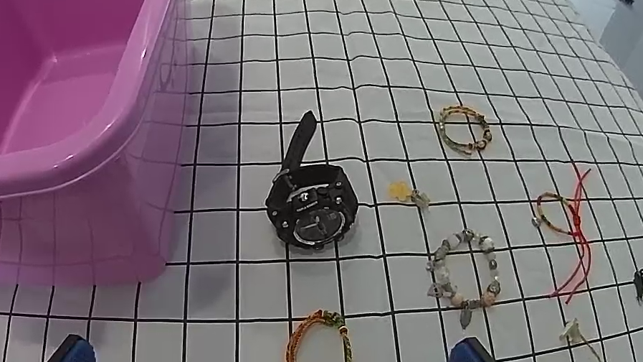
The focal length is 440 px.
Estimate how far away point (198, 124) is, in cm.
40.3
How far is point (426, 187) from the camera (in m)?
0.364
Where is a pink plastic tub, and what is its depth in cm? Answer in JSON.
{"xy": [11, 129], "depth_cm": 40.3}
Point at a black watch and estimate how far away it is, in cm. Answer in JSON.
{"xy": [310, 204], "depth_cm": 29.5}
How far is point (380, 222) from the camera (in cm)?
34.6
